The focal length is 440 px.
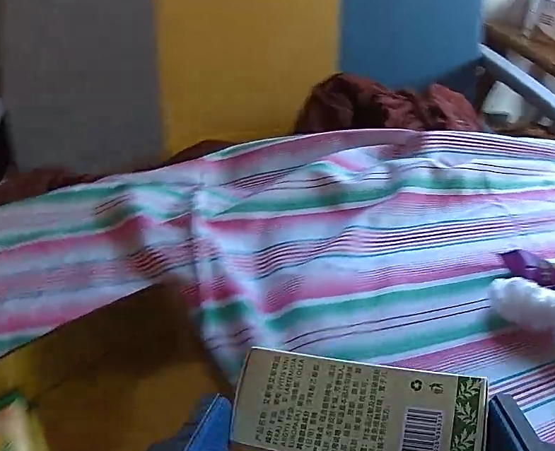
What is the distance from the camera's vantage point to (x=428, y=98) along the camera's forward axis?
0.685 metres

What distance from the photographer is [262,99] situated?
0.920 m

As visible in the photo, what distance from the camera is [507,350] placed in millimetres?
302

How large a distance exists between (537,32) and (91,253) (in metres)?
1.278

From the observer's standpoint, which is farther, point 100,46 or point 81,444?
point 100,46

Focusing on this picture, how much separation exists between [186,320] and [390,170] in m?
0.278

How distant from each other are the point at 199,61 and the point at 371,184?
0.577 metres

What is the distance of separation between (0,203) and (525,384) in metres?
0.831

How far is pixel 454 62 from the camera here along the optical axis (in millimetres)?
938

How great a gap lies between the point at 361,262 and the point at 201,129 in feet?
2.143

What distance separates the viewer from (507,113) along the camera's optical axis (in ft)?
4.842

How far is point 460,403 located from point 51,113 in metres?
0.977

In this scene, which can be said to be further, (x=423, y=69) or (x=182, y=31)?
(x=423, y=69)

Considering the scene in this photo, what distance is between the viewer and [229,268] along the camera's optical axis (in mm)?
357

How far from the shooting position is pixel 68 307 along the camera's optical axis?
13.64 inches

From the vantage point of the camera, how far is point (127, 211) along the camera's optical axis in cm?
41.7

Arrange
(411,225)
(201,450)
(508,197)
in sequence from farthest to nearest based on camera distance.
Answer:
(508,197) → (411,225) → (201,450)

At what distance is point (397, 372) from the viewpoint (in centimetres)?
10.9

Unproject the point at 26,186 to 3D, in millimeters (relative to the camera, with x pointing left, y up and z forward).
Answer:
(468, 84, 708)

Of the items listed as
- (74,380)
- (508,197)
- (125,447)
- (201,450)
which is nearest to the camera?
(201,450)

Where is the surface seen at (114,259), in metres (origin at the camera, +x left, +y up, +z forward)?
(0.153, -0.027, 0.387)

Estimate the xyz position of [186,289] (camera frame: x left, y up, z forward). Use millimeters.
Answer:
(74, -50, 343)

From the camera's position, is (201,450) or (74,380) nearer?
(201,450)
